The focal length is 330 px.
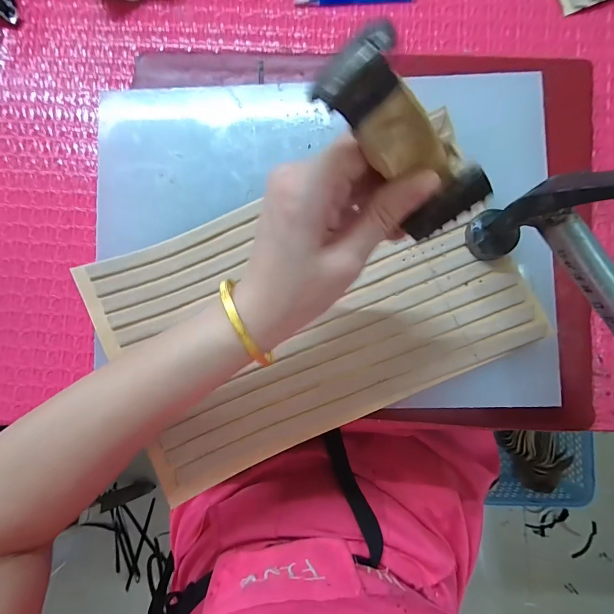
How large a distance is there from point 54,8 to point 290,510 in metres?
0.54

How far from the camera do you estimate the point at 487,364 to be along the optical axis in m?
0.25

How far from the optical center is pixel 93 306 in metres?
0.24

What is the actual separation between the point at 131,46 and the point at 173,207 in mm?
188

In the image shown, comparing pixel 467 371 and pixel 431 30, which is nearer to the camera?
pixel 467 371

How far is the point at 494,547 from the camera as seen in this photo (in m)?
1.01

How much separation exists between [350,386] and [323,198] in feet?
0.52

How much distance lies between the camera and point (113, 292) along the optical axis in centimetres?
24.7

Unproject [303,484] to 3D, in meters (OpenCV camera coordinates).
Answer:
(-0.004, 0.185, 0.344)

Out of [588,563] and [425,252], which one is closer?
[425,252]

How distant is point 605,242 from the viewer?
0.29m

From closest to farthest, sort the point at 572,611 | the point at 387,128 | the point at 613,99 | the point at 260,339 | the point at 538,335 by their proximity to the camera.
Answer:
the point at 387,128
the point at 260,339
the point at 538,335
the point at 613,99
the point at 572,611

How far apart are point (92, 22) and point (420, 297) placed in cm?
40.3

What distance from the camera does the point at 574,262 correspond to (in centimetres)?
19.3

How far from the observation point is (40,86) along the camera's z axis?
1.058 ft

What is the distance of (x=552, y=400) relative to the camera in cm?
25.3

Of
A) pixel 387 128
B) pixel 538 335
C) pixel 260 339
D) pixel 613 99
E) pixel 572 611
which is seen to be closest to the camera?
pixel 387 128

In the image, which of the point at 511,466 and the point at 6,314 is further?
the point at 511,466

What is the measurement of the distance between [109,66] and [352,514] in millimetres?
491

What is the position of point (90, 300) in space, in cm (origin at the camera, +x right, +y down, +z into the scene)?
(-15.6, -0.5, 23.8)

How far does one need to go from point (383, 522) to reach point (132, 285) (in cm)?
31.4

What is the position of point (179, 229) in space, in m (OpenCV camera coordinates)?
(-0.102, -0.062, 0.267)

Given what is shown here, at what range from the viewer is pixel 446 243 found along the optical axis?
0.849 feet
